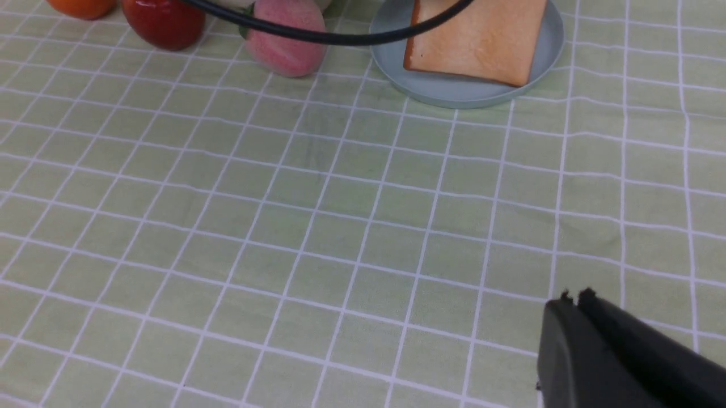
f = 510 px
Work out whether pixel [149, 136] or pixel [130, 344] is the more distant one.
[A] pixel [149, 136]
[B] pixel [130, 344]
-> [A] pixel [149, 136]
Report the point-to-point distance between pixel [126, 260] and pixel [56, 183].
[A] 6.0 cm
[B] 2.9 cm
[C] 12.4 cm
-> [C] 12.4 cm
Looking at this photo, what's the depth of pixel [113, 236]?
[A] 44.0 cm
[B] 10.4 cm
[C] 21.3 cm
-> [A] 44.0 cm
